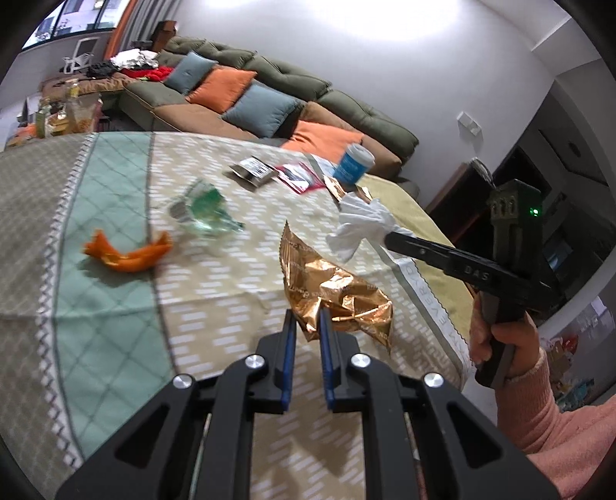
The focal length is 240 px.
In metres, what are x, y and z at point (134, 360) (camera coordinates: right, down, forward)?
(-0.095, 0.057, 0.093)

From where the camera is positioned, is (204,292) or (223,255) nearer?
(204,292)

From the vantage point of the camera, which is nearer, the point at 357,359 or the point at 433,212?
the point at 357,359

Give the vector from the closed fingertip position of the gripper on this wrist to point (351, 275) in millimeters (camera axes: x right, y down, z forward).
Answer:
(28, -22, 25)

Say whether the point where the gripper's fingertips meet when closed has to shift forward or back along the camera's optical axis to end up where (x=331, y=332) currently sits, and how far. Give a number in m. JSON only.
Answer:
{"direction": "back", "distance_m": 0.031}

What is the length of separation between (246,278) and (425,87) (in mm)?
1754

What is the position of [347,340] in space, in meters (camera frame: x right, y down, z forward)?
(0.016, 0.036, 0.097)

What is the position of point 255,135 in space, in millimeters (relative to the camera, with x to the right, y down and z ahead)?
(-319, -716, 1259)

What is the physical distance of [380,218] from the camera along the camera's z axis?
0.206 meters

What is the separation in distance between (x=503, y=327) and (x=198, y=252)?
26.2 cm

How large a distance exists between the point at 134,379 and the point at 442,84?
6.203 feet

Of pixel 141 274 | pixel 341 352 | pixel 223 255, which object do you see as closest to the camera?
pixel 341 352

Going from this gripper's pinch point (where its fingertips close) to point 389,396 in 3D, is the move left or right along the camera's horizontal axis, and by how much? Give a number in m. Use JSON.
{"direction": "right", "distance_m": 0.024}

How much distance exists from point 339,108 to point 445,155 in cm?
78.3

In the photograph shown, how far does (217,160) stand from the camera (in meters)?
0.260

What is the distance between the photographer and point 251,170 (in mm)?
269

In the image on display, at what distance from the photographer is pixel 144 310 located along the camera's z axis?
11.4 cm

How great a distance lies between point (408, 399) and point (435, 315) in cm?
25.8

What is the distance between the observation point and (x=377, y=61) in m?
1.205

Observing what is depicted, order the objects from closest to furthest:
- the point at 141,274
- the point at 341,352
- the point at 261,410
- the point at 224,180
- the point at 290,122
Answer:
1. the point at 261,410
2. the point at 341,352
3. the point at 141,274
4. the point at 224,180
5. the point at 290,122

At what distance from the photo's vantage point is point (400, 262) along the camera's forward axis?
12.52 inches

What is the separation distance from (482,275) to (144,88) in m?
2.142

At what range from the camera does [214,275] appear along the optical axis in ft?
0.527

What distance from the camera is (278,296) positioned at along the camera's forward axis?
6.92 inches

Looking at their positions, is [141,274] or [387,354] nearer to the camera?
[141,274]

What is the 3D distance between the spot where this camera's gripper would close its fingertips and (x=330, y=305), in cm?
1.4

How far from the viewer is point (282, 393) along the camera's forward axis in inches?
2.71
